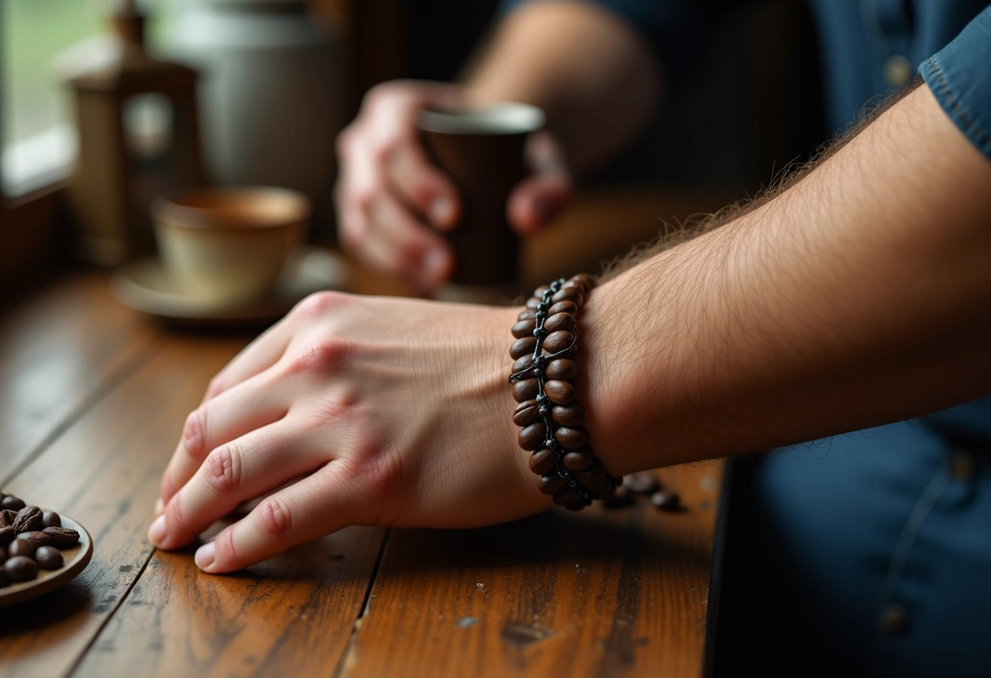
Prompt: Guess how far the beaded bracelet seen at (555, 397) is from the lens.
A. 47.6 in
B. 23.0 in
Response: B

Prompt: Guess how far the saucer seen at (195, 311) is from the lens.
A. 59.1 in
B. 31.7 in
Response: B

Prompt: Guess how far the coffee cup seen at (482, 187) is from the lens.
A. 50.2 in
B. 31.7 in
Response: B

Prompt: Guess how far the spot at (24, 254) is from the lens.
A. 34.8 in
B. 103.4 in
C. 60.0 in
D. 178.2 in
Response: A

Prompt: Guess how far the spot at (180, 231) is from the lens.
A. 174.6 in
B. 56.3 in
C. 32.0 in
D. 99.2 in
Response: C

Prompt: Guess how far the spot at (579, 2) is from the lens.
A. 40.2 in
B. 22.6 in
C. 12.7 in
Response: A

